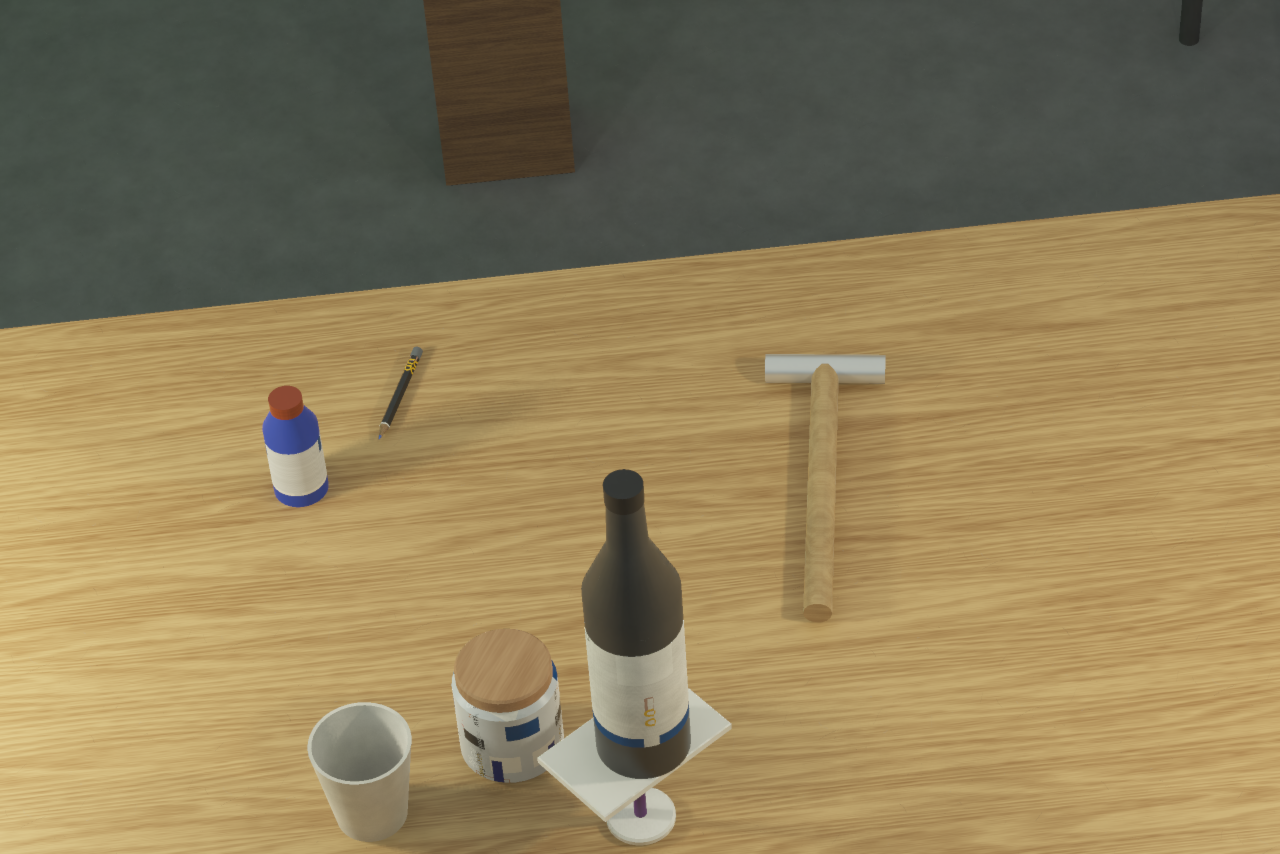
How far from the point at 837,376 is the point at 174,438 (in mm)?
613

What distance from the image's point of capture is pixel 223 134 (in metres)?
4.492

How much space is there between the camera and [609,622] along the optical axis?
8.008 feet

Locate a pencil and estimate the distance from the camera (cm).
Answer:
(400, 390), 301.8 cm

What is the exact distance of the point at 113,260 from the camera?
4326mm

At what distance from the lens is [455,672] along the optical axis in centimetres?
265.4

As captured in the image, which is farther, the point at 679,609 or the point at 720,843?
the point at 720,843

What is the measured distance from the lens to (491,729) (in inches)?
104.32

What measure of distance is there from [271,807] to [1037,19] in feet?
7.372

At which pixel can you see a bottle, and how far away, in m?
(294, 449), 2.881 m

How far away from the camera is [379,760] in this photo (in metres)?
2.688

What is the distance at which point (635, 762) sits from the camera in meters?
2.557

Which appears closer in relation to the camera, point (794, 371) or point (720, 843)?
point (720, 843)

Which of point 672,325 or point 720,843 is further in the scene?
point 672,325

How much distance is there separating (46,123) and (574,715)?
2046 millimetres

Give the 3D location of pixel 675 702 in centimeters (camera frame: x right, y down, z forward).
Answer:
(2.7, 21.3, 252.3)

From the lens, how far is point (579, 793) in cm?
256.5

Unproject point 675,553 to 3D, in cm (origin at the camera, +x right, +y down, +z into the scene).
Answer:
(3.1, 11.1, 287.3)

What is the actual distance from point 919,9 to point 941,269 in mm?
1564
